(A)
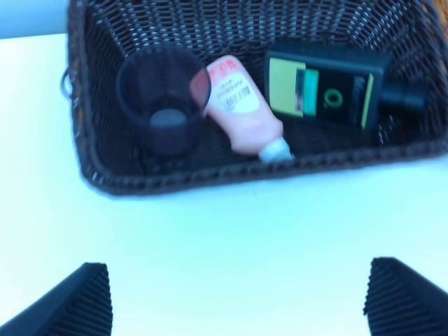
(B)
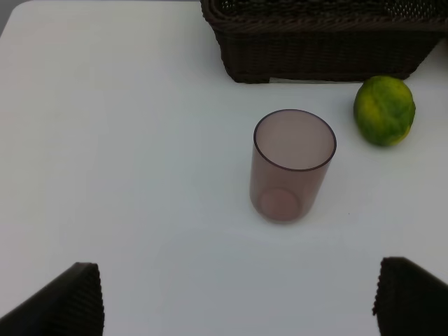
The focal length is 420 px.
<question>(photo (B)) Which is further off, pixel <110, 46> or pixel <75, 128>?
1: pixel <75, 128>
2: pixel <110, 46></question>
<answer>2</answer>
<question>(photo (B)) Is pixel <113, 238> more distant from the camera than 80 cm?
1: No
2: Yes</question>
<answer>1</answer>
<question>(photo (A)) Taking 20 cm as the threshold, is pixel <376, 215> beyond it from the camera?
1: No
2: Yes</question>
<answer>2</answer>
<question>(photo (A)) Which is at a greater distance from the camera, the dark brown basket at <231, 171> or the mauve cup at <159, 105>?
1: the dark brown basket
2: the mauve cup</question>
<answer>2</answer>
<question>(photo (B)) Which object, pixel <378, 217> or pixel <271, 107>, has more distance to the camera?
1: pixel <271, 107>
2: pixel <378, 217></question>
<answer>1</answer>
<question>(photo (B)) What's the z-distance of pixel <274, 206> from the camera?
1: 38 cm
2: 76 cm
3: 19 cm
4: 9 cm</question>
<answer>1</answer>
